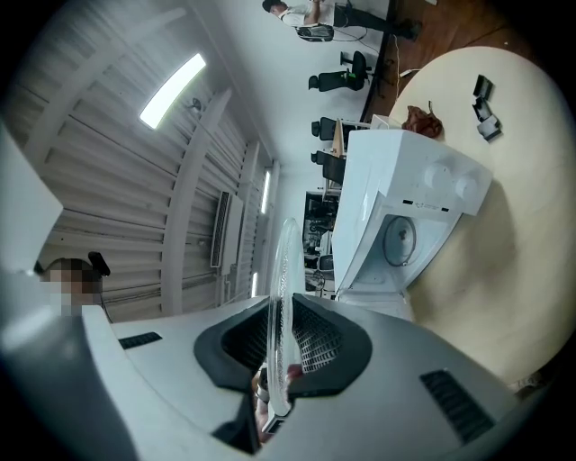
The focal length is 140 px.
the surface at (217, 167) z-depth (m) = 2.40
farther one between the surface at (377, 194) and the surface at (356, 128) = surface at (356, 128)
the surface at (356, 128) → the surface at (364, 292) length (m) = 2.67
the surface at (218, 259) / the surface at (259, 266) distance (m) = 1.77
